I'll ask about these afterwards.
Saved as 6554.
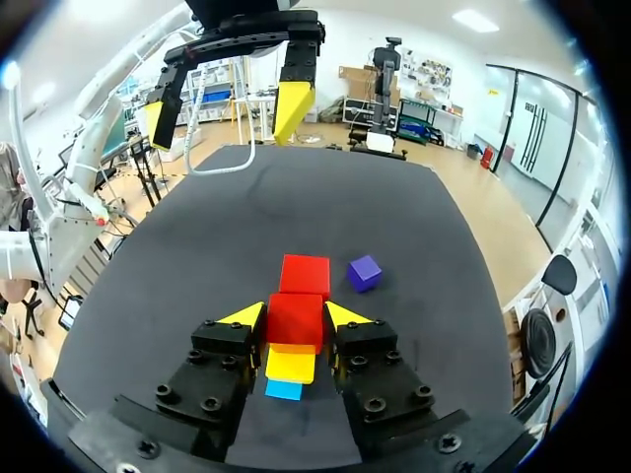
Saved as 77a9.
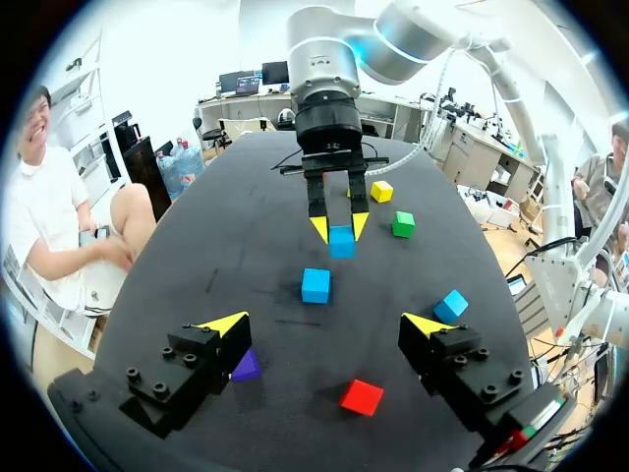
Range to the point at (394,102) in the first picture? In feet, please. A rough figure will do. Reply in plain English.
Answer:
It's about 9 ft away.
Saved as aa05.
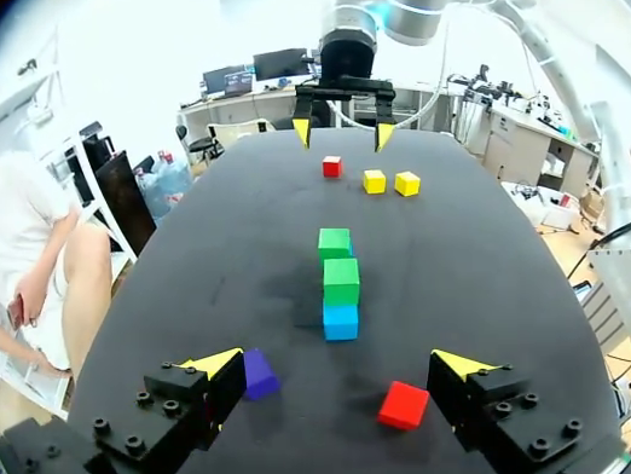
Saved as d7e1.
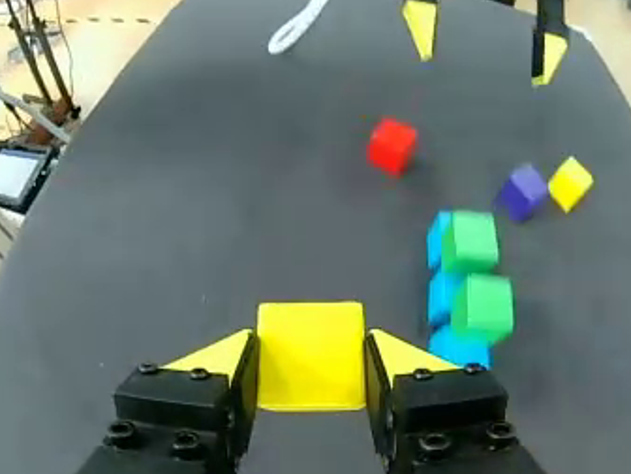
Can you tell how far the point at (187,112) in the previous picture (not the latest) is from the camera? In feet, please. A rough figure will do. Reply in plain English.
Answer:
The point at (187,112) in the previous picture (not the latest) sits about 8 ft away.
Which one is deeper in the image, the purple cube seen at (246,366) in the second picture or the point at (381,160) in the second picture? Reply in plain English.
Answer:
The point at (381,160) in the second picture is further away.
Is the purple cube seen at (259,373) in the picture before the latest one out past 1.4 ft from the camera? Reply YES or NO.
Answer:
NO
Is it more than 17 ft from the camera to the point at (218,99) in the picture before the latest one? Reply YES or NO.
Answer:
NO
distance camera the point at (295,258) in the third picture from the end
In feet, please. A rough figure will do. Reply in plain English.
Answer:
1 ft.
